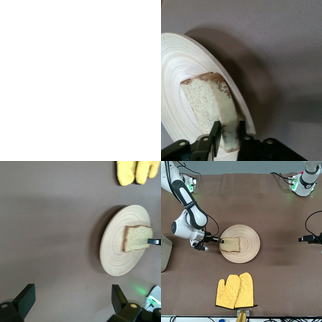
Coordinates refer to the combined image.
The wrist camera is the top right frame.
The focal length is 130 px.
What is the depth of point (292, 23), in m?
0.13
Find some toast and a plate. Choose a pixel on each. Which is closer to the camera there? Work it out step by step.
Toast: at (210, 104), depth ≈ 16.0 cm
Plate: at (166, 77), depth ≈ 27.8 cm
Compare the depths: 16.0 < 27.8
Closer: toast
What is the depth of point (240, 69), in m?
0.19
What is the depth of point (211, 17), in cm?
18.7
